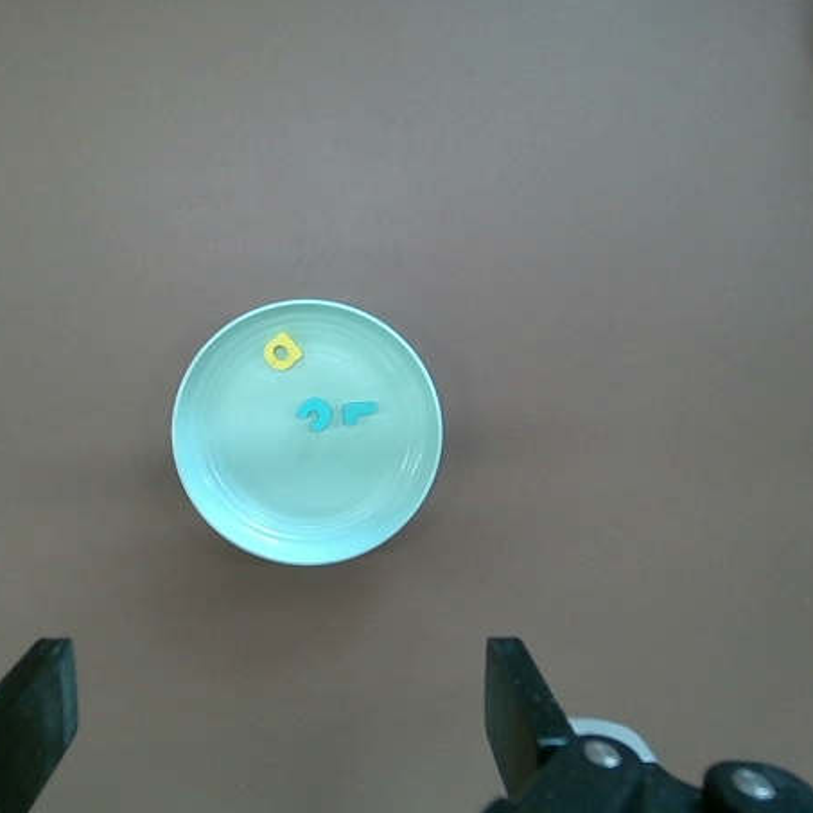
Operator: Are my finger tips less than 0.5 meters off from the plate at 307,410?
Robot: yes
